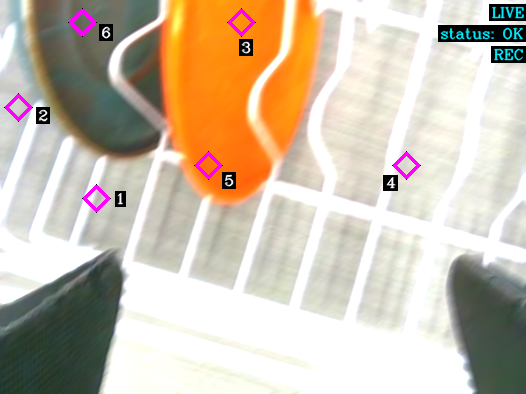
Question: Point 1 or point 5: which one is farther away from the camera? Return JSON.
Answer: {"estimate": "point 1"}

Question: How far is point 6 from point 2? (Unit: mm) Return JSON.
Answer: {"estimate_mm": 110}

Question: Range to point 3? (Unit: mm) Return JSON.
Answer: {"estimate_mm": 237}

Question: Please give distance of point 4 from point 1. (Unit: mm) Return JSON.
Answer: {"estimate_mm": 176}

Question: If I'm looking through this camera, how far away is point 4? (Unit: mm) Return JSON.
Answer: {"estimate_mm": 307}

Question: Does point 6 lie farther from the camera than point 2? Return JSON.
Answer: {"estimate": false}

